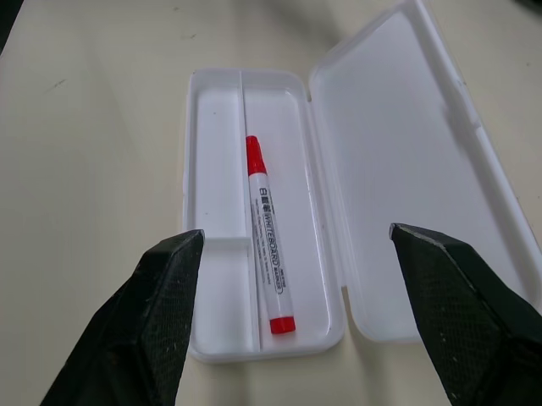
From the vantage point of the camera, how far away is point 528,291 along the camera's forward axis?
4.99 inches

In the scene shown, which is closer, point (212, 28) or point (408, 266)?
point (408, 266)

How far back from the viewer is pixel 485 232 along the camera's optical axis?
0.469ft

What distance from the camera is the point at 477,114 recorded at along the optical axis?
156 mm

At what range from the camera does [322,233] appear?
0.209 m

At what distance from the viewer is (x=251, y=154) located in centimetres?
22.0

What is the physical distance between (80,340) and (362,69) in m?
0.216

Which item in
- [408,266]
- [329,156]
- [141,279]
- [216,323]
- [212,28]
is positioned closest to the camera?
[141,279]

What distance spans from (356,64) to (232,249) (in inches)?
5.75

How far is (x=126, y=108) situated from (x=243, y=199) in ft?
0.353

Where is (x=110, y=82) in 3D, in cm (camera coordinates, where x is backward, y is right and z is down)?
(-24.3, -11.5, -8.9)

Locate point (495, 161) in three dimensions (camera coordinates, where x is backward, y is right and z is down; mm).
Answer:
(-145, 101, -19)

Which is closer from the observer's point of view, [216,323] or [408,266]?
[408,266]

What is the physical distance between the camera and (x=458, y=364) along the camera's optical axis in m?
0.069

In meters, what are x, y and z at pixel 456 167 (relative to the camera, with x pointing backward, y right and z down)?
(-0.159, 0.091, -0.017)

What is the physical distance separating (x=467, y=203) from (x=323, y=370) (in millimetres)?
111

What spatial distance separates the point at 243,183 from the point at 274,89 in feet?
0.292

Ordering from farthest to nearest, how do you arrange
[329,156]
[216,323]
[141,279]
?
[329,156] → [216,323] → [141,279]

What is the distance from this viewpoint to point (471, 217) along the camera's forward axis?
14.9 centimetres

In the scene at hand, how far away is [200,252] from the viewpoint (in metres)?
0.103

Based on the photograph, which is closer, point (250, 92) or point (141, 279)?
point (141, 279)

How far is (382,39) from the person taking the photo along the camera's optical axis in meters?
0.210
